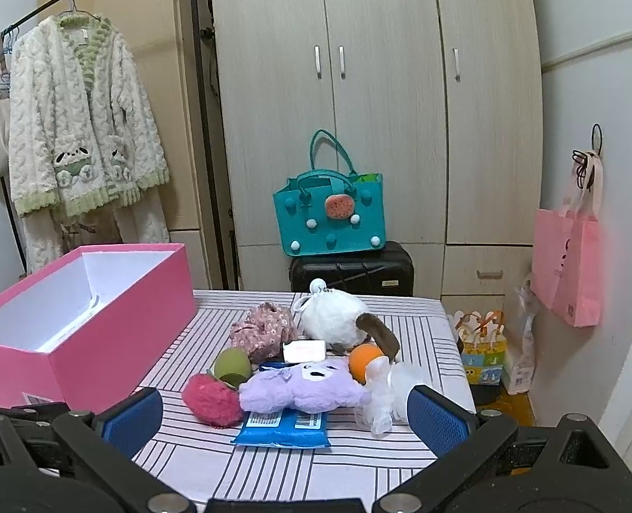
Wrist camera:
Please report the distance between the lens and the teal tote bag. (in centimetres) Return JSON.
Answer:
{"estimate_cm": 106.3}
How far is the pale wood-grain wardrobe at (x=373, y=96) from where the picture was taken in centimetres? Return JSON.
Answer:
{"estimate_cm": 112.9}
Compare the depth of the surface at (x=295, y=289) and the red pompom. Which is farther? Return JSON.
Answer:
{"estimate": "surface at (x=295, y=289)"}
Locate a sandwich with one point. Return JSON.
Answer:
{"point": null}
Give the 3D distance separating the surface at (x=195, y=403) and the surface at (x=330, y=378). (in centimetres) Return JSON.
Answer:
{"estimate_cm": 12.5}
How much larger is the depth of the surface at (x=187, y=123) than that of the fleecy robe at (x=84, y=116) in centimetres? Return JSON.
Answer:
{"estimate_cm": 32.7}
